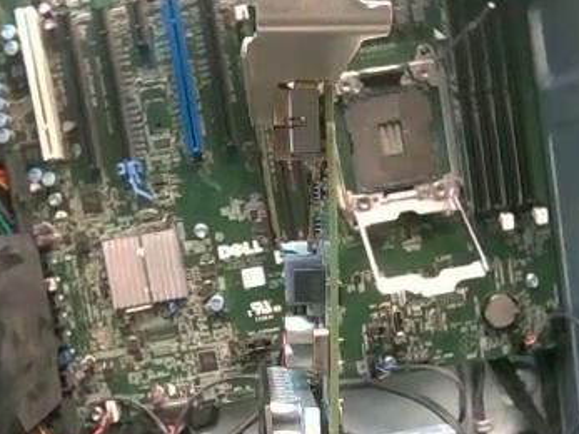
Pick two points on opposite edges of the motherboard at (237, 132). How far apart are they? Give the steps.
Physical size ≈ 31.3 cm
Opposite edges: (4, 162), (534, 95)
Apparent size = √((534 - 4)² + (162 - 95)²) = 534 px
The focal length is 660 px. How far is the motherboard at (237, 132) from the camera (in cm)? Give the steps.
Distance = focal length · physical size / apparent size = 660 · 31.3 / 534 = 38.7 cm
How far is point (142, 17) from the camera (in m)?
0.382
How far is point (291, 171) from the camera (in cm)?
39.2
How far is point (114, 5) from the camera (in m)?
0.382
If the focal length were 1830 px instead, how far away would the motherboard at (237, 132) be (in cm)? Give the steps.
Distance = focal length · physical size / apparent size = 1830 · 31.3 / 534 = 107.3 cm
